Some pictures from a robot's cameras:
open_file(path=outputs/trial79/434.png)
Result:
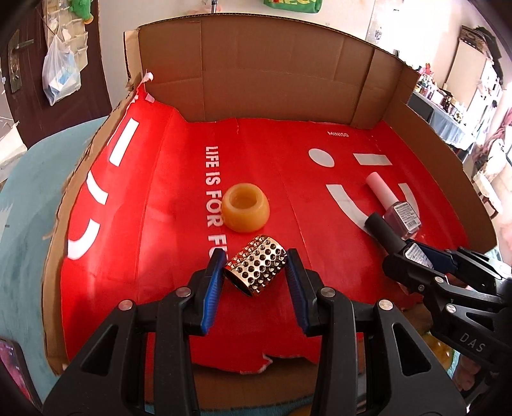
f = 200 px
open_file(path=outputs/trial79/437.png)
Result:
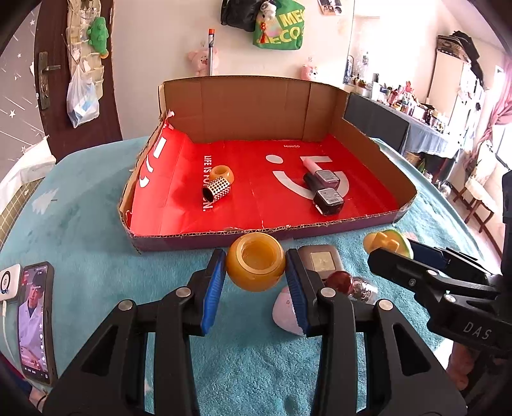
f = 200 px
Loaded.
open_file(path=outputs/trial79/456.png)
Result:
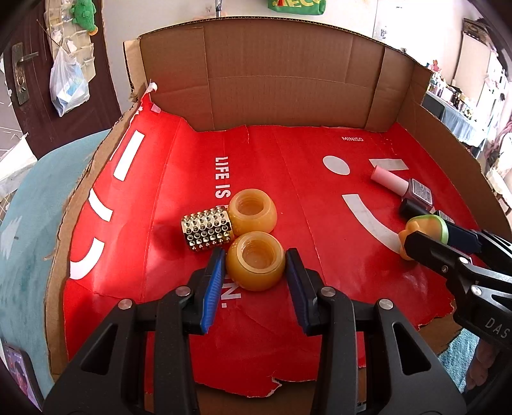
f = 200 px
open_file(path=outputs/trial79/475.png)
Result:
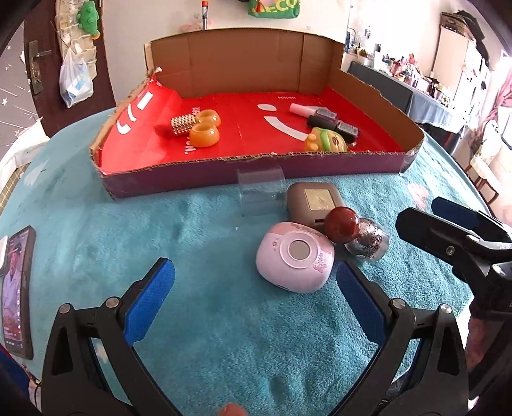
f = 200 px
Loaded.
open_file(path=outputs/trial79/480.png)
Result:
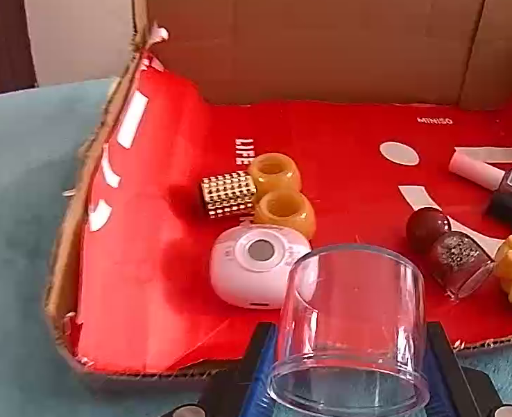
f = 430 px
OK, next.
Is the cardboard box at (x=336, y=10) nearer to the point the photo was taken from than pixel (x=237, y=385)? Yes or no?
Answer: No.
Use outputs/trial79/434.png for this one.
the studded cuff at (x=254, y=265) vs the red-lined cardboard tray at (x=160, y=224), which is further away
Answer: The red-lined cardboard tray.
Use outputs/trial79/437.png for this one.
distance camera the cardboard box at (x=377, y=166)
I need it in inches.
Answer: About 11.1 inches.
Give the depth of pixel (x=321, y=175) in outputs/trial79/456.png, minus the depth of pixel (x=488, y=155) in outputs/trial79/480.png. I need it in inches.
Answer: -5.6 inches.
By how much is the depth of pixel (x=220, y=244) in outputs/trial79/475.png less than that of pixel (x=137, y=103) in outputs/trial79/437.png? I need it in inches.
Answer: 37.4 inches.
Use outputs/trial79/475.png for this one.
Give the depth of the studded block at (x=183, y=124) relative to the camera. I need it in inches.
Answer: About 8.7 inches.
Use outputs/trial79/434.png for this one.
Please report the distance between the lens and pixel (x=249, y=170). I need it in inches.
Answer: About 7.2 inches.
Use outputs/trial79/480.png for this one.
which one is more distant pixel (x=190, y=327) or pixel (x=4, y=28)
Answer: Pixel (x=4, y=28).
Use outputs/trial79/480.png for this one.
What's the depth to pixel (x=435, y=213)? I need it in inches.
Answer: About 9.0 inches.
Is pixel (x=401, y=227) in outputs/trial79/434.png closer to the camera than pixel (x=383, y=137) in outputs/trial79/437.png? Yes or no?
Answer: Yes.
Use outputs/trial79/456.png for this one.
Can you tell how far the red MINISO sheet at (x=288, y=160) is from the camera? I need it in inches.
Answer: About 7.6 inches.
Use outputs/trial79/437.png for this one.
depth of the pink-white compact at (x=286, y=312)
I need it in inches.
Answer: About 5.6 inches.
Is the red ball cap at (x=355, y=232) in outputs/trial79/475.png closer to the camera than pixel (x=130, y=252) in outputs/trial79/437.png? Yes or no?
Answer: Yes.
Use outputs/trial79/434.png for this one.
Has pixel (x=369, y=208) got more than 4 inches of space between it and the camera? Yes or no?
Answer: Yes.
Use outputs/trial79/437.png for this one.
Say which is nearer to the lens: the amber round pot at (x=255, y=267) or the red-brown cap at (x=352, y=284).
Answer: The amber round pot.
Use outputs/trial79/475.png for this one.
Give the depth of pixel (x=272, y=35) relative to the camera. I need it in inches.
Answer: About 10.2 inches.
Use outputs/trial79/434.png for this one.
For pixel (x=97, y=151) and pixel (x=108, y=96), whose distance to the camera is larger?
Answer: Pixel (x=108, y=96).
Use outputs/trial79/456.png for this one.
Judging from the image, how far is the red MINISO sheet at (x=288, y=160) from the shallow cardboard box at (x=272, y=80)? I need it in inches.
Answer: About 3.7 inches.
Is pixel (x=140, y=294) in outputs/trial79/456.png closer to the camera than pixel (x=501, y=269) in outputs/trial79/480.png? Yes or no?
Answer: Yes.
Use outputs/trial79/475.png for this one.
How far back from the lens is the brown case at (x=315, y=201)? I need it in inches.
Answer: About 6.1 inches.
